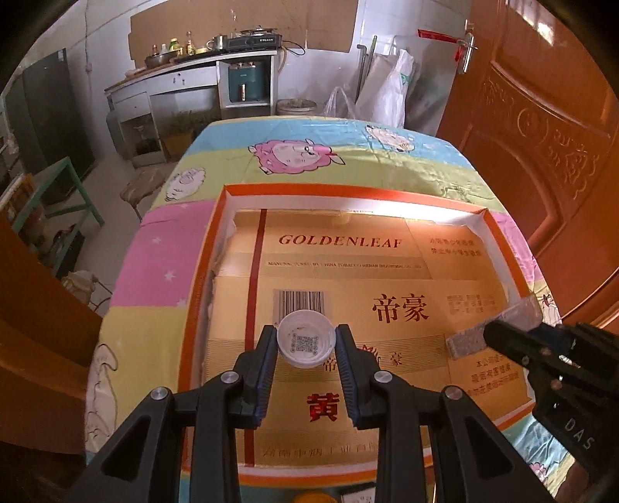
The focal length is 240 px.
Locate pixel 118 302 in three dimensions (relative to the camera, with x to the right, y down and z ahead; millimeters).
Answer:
(-166, 28, 160)

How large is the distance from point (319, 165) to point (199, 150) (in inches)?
7.69

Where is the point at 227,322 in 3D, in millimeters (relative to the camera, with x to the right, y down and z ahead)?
(-56, 36, 157)

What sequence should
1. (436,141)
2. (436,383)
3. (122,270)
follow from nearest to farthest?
(436,383)
(122,270)
(436,141)

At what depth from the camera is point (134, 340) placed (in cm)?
14.4

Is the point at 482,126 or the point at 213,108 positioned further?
the point at 213,108

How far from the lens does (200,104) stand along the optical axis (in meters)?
1.303

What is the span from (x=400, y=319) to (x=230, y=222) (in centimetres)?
17.1

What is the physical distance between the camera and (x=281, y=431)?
124mm

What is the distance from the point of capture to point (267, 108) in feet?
4.157

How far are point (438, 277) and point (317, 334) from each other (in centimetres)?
13.8

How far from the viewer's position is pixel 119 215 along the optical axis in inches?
43.87

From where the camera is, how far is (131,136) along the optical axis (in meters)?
1.199

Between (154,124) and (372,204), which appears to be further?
(154,124)

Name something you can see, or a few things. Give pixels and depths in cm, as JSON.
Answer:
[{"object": "single orange-rimmed tray", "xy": [350, 190], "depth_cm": 21.4}, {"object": "tabletop", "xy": [155, 263], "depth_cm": 18.7}]

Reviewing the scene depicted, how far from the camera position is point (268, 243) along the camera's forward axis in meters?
0.202

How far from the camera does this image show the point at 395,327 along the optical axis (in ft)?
0.540

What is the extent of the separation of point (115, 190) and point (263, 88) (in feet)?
4.156
